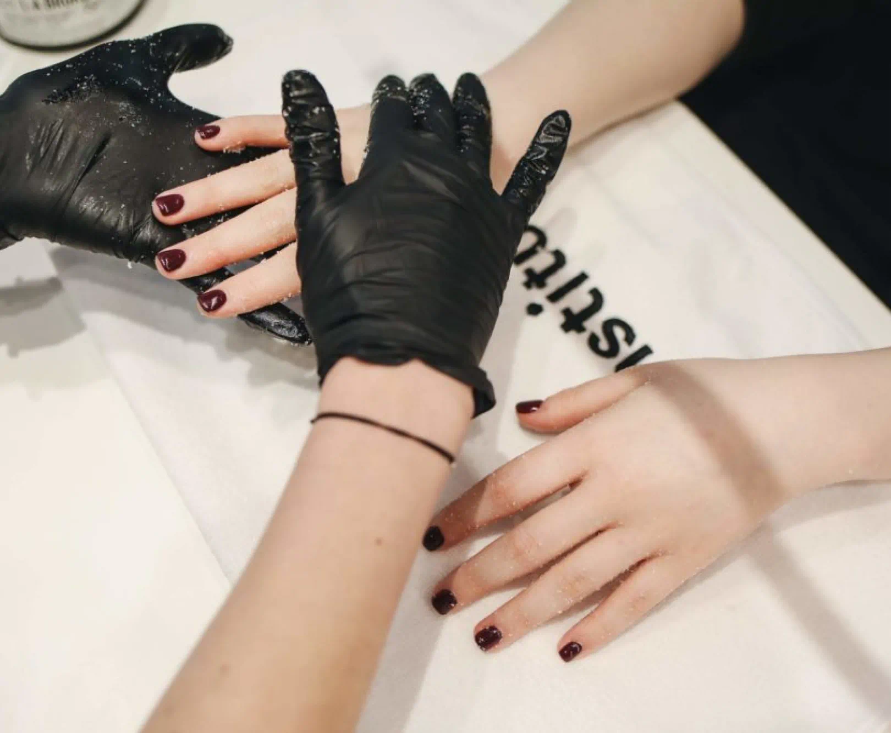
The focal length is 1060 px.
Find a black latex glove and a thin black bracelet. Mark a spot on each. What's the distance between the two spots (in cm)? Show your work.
Black latex glove: at (409, 223), depth ≈ 49.9 cm
Thin black bracelet: at (388, 428), depth ≈ 47.0 cm
Difference in the image plane ≈ 9.5 cm
Depth difference = 49.9 - 47.0 = 2.9 cm
Total distance = √(difference in the image plane² + depth difference²) = √(9.5² + 2.9²) = 9.9 cm
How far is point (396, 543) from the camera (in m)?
0.462
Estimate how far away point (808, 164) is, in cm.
71.6
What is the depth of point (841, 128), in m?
0.712
